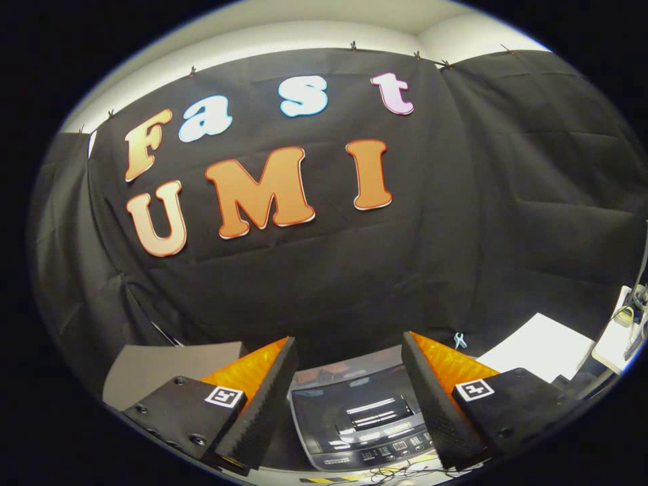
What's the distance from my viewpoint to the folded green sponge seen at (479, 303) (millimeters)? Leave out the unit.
Not in frame
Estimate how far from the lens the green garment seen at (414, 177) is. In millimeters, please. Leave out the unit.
Not in this picture
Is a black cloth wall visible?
Yes
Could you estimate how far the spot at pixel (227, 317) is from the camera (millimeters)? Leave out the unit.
902
